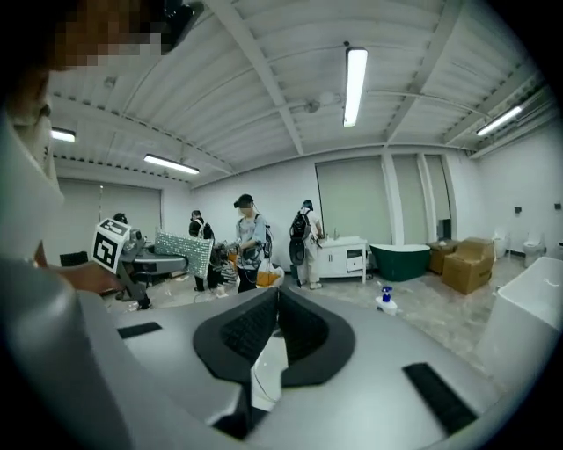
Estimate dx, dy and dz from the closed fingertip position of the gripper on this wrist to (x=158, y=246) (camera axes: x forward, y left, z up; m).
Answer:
(0.102, 0.239, 0.005)

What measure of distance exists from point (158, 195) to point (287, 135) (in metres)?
3.92

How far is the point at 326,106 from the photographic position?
61.40 inches

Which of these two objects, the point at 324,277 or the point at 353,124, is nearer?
the point at 353,124

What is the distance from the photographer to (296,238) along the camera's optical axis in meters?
2.16

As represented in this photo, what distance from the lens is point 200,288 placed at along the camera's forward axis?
2.24m

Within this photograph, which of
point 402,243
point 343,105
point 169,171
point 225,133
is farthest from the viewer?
point 169,171

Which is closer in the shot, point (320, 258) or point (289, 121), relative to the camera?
point (289, 121)

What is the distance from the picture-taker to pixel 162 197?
310.3cm

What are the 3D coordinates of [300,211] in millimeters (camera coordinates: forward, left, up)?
(2324, -332, 199)

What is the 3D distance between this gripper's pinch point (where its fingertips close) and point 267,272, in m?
2.48

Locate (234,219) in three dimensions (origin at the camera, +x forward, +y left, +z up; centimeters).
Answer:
(350.4, 128.4, 9.1)

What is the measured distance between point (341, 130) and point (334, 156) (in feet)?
2.08

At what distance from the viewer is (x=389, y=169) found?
230.3 centimetres

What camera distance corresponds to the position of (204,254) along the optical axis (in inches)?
9.64

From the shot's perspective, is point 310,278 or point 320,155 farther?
point 320,155

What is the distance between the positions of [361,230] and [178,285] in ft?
14.14

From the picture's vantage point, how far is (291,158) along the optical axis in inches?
112.07

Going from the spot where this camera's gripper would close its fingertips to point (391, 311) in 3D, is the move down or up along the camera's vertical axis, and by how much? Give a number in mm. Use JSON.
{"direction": "down", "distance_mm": 267}

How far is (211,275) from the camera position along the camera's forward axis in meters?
2.81

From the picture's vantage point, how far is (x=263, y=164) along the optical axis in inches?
119.25

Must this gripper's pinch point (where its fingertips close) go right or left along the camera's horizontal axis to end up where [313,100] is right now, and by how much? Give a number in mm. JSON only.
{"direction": "right", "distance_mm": 369}

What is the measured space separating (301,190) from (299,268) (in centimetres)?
170.6

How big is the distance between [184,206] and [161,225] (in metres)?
0.94

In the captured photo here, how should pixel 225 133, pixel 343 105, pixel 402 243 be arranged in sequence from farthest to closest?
pixel 402 243 > pixel 225 133 > pixel 343 105

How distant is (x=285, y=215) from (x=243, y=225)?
1550 millimetres

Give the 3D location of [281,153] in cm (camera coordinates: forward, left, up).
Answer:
(285.6, -0.8, 159.6)
